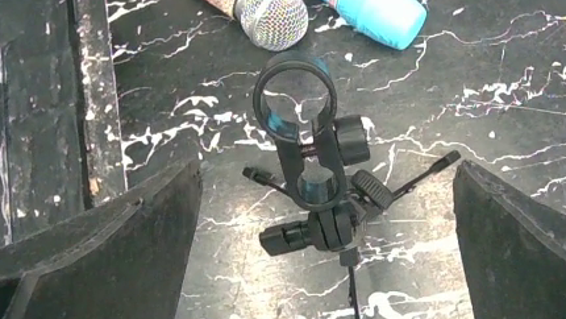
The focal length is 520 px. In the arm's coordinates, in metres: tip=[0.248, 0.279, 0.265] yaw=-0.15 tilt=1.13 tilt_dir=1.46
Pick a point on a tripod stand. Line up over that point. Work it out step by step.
Tripod stand: at (342, 203)
Going straight down, the gripper lands at: (335, 186)
Gap right in the picture ≈ 0.002 m
Gap up in the picture ≈ -0.006 m
Picture right, in the arm's axes = (cos(yaw), sin(yaw)) = (cos(-0.15), sin(-0.15)) = (0.989, -0.149)
Picture up, in the arm's axes = (-sin(yaw), cos(yaw)) = (0.149, 0.989)
Move = gap right × picture right + gap up × picture up = 0.002 × (0.989, -0.149) + (-0.006) × (0.149, 0.989) = (0.001, -0.006) m
New position = tip + move = (0.248, 0.279) + (0.001, -0.006) = (0.249, 0.273) m
Distance to move = √(0.001² + (-0.006)²) = 0.006 m
Lined up already (within 0.02 m)? 0.006 < 0.02, so yes
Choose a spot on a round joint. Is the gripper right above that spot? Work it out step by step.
Round joint: at (350, 132)
Going straight down, the gripper lands at: (335, 186)
Gap right in the picture ≈ 0.006 m
Gap up in the picture ≈ 0.018 m
Picture right, in the arm's axes = (cos(yaw), sin(yaw)) = (cos(-0.15), sin(-0.15)) = (0.989, -0.149)
Picture up, in the arm's axes = (-sin(yaw), cos(yaw)) = (0.149, 0.989)
Move = gap right × picture right + gap up × picture up = 0.006 × (0.989, -0.149) + 0.018 × (0.149, 0.989) = (0.009, 0.017) m
New position = tip + move = (0.248, 0.279) + (0.009, 0.017) = (0.257, 0.296) m
Distance to move = √(0.009² + 0.017²) = 0.019 m
Lined up (within 0.02 m)? 0.019 < 0.02, so yes
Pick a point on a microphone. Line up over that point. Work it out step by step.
Microphone: at (269, 9)
Going straight down, the gripper lands at: (335, 186)
Gap right in the picture ≈ -0.060 m
Gap up in the picture ≈ 0.145 m
Picture right, in the arm's axes = (cos(yaw), sin(yaw)) = (cos(-0.15), sin(-0.15)) = (0.989, -0.149)
Picture up, in the arm's axes = (-sin(yaw), cos(yaw)) = (0.149, 0.989)
Move = gap right × picture right + gap up × picture up = -0.060 × (0.989, -0.149) + 0.145 × (0.149, 0.989) = (-0.038, 0.152) m
New position = tip + move = (0.248, 0.279) + (-0.038, 0.152) = (0.210, 0.431) m
Distance to move = √((-0.038)² + 0.152²) = 0.157 m
Lined up already (within 0.02 m)? 0.157 ≥ 0.02, so no
